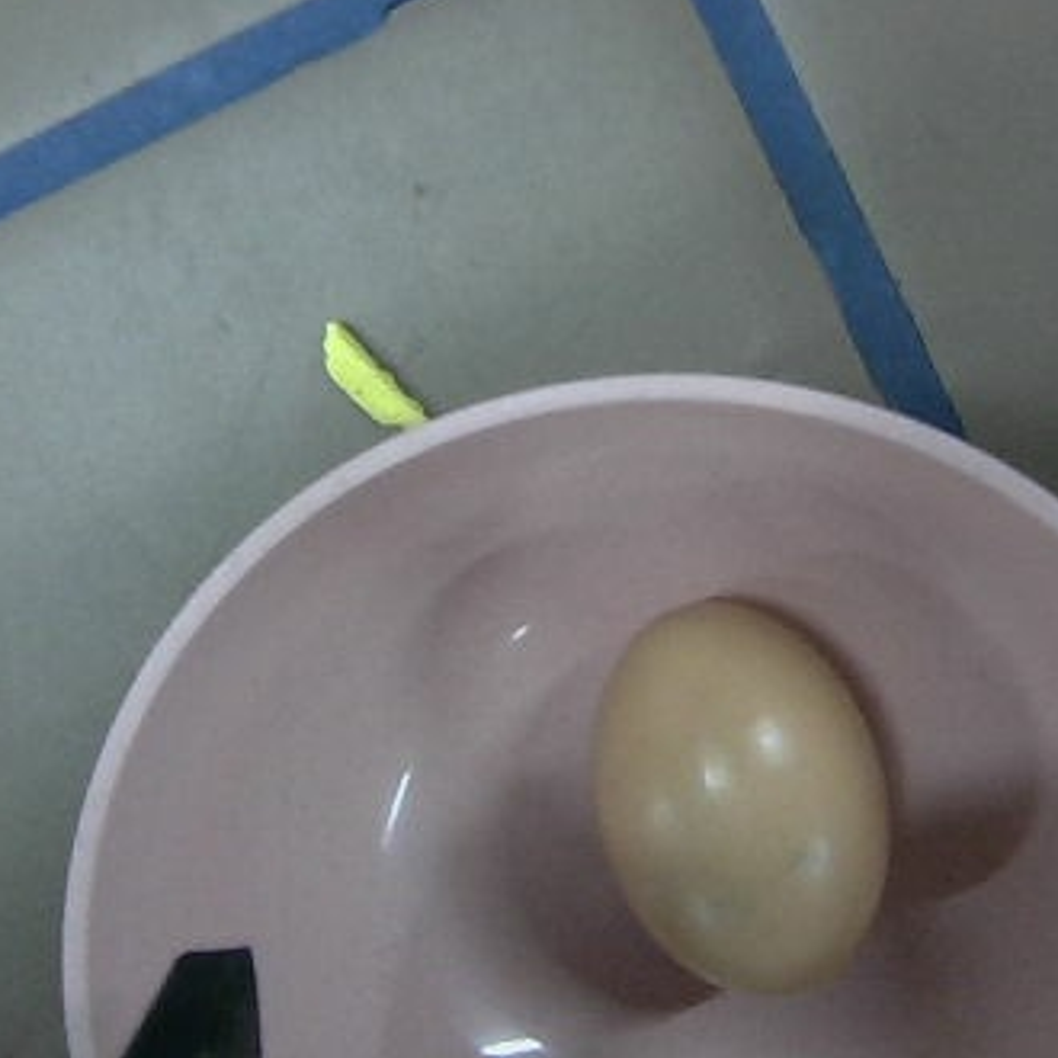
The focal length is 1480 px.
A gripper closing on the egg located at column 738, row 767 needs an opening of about 41 mm.
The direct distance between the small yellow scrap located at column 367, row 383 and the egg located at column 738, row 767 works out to 77 mm.
